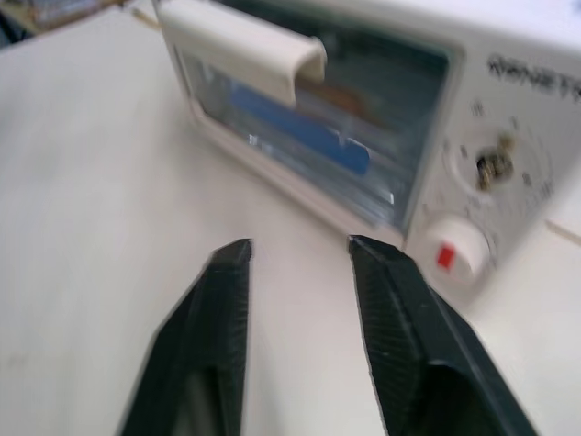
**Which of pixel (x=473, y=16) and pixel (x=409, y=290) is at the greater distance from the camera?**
pixel (x=473, y=16)

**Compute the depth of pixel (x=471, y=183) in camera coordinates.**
approx. 0.171 m

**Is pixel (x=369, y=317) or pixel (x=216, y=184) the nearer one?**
pixel (x=369, y=317)

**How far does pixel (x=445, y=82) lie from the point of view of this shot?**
approx. 0.156 m

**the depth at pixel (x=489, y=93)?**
approx. 0.141 m

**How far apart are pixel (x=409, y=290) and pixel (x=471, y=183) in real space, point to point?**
approx. 0.125 m

